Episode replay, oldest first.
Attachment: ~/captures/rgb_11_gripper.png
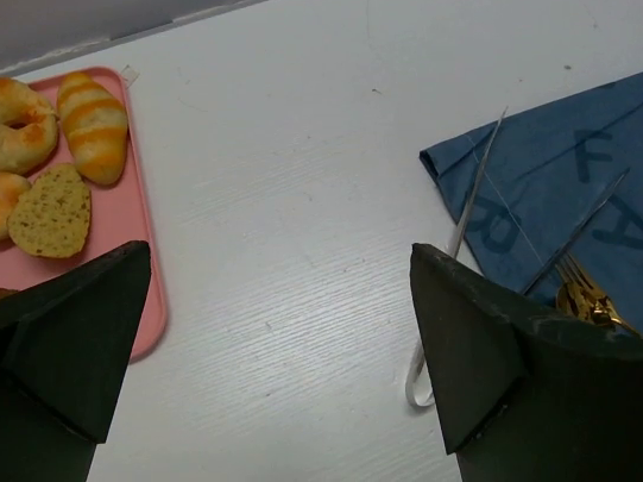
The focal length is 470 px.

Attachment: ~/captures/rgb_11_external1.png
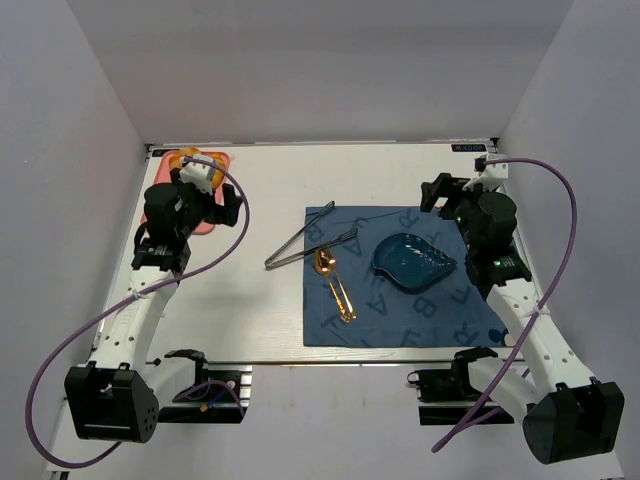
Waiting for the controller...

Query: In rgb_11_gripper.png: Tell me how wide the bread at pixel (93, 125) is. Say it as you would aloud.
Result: Two inches
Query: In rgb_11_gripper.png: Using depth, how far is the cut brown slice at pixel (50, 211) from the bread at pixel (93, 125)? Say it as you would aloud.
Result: Three inches
